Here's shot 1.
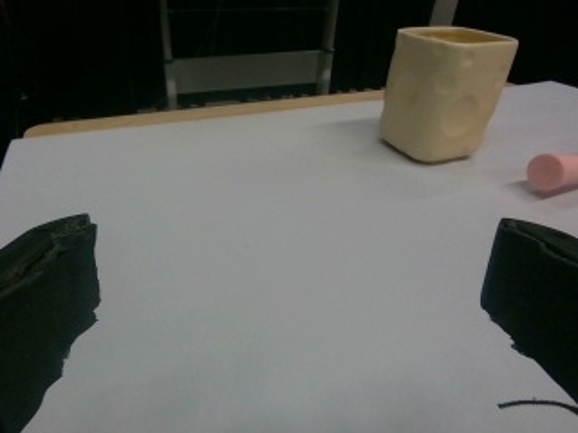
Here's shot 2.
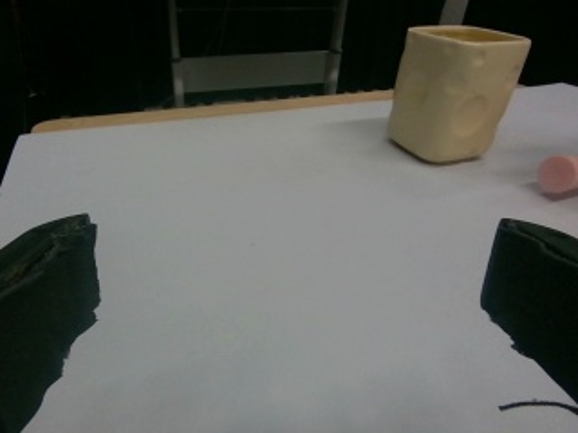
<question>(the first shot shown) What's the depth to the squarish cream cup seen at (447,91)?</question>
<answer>33.4 cm.</answer>
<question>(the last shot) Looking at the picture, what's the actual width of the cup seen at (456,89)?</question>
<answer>10.0 cm.</answer>
